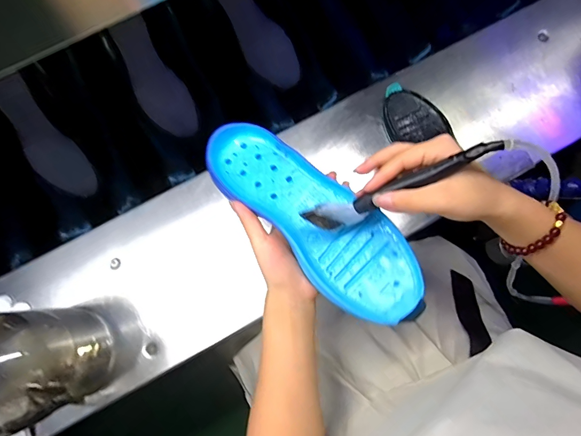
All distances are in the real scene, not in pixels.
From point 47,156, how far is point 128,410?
66.7 cm

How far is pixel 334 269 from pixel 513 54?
0.508 meters

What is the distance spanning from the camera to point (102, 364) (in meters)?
0.526

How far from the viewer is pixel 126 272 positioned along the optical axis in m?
0.575

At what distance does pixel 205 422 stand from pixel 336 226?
2.815ft

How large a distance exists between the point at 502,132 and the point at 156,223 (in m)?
0.556

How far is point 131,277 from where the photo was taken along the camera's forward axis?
57.5 centimetres

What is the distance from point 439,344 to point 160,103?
548 mm

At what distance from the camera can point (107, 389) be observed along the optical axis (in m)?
0.549

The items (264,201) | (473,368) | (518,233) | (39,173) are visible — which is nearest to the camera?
(473,368)

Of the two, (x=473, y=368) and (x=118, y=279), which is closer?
(x=473, y=368)

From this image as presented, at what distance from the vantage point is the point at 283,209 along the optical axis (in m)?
0.386

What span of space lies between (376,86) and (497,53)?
0.216 metres

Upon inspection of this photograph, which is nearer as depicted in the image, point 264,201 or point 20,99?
point 264,201

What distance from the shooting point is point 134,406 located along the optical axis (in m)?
0.975

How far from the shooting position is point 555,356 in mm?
257

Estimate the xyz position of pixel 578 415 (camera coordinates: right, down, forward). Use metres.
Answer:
(0.168, 0.116, 0.203)

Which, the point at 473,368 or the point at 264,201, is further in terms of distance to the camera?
the point at 264,201

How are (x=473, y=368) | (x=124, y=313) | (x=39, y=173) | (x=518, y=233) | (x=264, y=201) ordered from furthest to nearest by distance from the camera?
1. (x=39, y=173)
2. (x=124, y=313)
3. (x=264, y=201)
4. (x=518, y=233)
5. (x=473, y=368)

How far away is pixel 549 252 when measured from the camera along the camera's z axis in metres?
0.309

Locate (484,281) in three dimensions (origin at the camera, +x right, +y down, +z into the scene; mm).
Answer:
(302, 99, 555)

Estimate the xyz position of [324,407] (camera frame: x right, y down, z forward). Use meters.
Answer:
(0.041, 0.219, 0.431)

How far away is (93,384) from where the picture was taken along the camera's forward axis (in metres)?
0.516
